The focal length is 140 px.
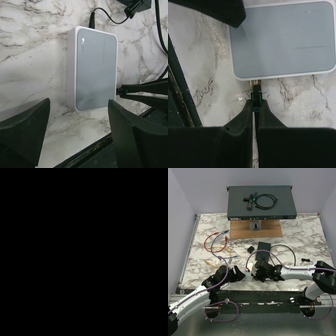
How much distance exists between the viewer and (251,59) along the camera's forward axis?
13.5 centimetres

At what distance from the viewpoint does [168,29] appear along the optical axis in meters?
0.159

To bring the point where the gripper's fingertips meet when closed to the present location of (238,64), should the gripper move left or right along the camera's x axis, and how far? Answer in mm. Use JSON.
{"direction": "left", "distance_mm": 21}

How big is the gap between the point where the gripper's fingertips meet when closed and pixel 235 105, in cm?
3.5

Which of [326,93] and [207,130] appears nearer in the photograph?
[207,130]

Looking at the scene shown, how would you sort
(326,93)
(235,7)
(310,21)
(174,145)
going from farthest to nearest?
(326,93) → (310,21) → (235,7) → (174,145)

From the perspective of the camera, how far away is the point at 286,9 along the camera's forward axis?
0.408 ft

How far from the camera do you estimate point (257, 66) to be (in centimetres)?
13.6

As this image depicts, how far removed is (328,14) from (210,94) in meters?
0.151

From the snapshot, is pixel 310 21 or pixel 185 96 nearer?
pixel 310 21

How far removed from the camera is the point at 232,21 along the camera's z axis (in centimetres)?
9.3

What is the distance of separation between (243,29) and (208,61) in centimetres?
5.9

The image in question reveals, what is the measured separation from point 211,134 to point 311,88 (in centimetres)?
14.9

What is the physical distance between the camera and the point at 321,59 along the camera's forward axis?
12.9 cm

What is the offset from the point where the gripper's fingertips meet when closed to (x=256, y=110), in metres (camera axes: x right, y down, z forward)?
(-0.003, 0.002, -0.034)

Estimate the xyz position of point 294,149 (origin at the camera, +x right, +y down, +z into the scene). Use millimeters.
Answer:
(10, 15, 30)

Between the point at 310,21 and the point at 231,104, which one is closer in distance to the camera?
the point at 310,21

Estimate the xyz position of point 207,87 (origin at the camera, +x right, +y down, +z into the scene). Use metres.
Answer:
(-0.052, 0.004, 0.168)

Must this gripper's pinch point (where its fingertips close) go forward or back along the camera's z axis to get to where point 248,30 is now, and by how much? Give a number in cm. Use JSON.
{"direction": "back", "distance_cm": 1.8}

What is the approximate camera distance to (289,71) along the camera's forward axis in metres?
0.134

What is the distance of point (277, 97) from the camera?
164 mm

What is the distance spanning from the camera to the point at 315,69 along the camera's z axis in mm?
132

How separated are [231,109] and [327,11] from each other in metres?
0.146

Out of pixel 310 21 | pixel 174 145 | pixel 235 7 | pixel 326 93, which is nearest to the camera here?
pixel 174 145

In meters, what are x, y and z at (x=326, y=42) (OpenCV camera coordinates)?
(0.072, -0.040, 0.126)

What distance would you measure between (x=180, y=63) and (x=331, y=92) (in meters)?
0.181
